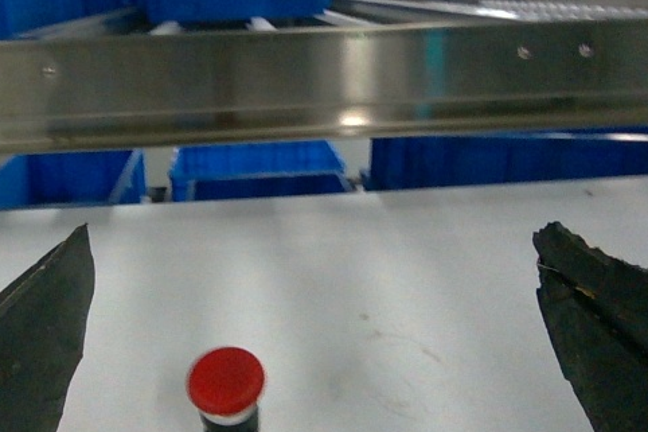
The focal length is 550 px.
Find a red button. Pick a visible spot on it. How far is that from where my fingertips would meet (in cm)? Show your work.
Where the fingertips would meet: at (307, 262), depth ≈ 10.0 cm
Red button: at (226, 378), depth ≈ 26.3 cm
Forward = object depth − fingertip depth = 26.3 − 10.0 = 16.3 cm
Right of the fingertips ≈ -2.5 cm
Down from the fingertips ≈ 9.4 cm
Total distance = √(forward² + right² + down²) = √(16.3² + (-2.5)² + 9.4²) = 19.0 cm
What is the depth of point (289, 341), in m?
0.378
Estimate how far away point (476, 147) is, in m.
0.827
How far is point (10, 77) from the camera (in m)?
0.449
